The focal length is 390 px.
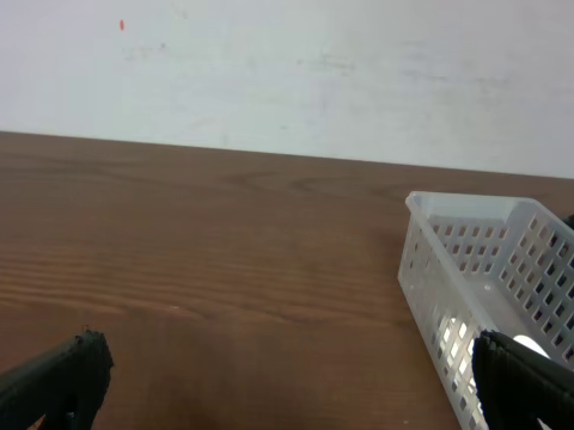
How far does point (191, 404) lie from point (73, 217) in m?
0.263

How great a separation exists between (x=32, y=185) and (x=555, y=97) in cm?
72.5

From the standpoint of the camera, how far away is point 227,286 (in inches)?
13.86

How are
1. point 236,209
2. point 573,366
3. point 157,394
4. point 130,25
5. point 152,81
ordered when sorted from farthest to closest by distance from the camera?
point 152,81, point 130,25, point 236,209, point 573,366, point 157,394

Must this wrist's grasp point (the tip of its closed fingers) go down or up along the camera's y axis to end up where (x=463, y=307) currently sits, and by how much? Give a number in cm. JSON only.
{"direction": "down", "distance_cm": 2.5}

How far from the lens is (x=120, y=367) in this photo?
271 mm

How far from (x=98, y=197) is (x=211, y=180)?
13.9 cm

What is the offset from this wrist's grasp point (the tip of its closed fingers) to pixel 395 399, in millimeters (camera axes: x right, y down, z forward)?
(77, 96, 176)

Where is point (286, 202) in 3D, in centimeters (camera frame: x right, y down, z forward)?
(-0.1, -1.6, 49.0)

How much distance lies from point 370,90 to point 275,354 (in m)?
0.414

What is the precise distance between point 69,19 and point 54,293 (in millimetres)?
394

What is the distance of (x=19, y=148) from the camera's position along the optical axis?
54.5 centimetres

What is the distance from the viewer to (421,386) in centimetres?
28.3

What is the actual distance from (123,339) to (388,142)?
0.470 meters

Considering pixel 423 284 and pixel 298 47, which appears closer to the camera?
pixel 423 284

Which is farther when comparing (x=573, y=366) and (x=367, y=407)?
(x=573, y=366)

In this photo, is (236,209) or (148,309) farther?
(236,209)

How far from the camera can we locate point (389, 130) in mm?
595

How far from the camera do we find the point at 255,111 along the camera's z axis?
1.907 ft

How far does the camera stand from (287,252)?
15.85 inches

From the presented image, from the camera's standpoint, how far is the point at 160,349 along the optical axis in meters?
0.288

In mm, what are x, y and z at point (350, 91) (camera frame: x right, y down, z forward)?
(93, -180, 565)

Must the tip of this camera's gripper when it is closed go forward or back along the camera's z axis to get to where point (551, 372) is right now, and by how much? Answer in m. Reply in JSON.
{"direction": "back", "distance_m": 0.025}

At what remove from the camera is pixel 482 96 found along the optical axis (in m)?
0.567

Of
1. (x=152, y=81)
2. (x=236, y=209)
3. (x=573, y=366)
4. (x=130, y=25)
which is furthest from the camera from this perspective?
(x=152, y=81)

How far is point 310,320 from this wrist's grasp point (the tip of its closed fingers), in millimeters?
239

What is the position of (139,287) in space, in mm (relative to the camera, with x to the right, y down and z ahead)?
(-129, 63, 339)
